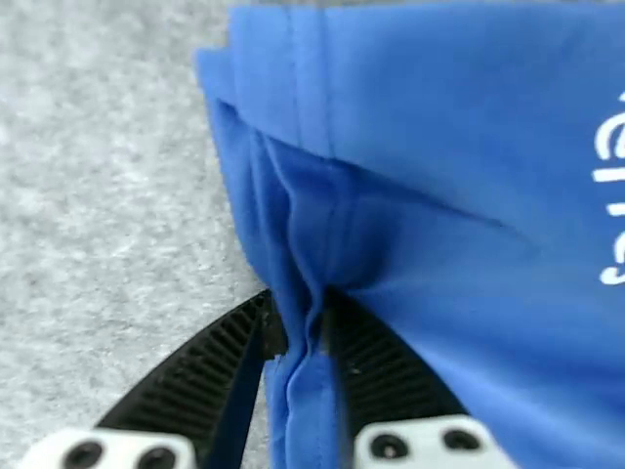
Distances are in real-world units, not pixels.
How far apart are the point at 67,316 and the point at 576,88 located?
131 mm

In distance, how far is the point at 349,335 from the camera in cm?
10.5

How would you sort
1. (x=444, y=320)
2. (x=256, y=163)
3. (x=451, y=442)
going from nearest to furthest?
(x=451, y=442) < (x=256, y=163) < (x=444, y=320)

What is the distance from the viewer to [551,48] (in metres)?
0.088

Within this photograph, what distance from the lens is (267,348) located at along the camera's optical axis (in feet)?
0.391

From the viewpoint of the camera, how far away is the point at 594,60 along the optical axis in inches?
3.52

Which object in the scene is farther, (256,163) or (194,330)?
(194,330)

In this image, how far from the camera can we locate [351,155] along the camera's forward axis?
0.096m

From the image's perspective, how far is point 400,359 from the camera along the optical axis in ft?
0.317

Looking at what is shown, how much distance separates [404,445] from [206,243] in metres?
0.063

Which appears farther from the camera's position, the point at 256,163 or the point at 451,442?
the point at 256,163

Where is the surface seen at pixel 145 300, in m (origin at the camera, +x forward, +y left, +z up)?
(0.117, 0.041, -0.018)

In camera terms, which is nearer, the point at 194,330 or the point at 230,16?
the point at 230,16

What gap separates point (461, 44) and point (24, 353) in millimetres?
133

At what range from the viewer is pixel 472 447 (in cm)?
7.4

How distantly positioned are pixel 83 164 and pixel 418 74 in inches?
2.88

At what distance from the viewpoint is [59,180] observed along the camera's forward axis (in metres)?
0.099

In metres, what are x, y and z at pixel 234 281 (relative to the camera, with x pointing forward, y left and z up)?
(0.116, 0.017, -0.014)

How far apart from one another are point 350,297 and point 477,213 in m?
0.038

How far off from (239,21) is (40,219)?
6.4 centimetres

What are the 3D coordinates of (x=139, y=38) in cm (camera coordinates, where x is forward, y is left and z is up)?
(8.6, 3.1, 3.7)

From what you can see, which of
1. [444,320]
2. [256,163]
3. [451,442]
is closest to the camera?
[451,442]

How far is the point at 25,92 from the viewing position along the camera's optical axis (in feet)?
0.293
